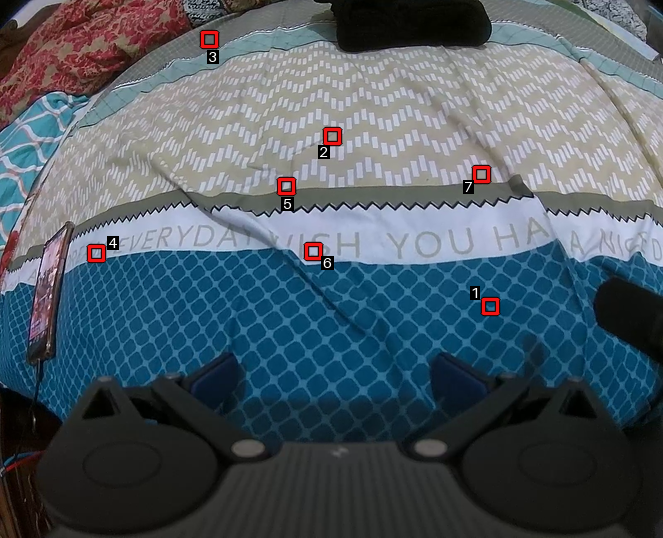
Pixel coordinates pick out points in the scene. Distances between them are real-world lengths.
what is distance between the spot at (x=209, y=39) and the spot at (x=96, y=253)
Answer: 0.436 metres
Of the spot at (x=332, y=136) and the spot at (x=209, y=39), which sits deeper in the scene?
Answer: the spot at (x=209, y=39)
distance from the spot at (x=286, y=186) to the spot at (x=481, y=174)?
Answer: 0.141 metres
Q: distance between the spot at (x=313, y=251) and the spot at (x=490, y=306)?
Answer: 0.109 metres
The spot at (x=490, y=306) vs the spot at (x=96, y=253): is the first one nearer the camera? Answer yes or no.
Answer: yes
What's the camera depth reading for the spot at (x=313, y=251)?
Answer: 0.189 metres
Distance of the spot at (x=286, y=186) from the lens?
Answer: 0.212 metres
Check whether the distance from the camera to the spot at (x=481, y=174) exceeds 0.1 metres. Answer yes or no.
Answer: yes
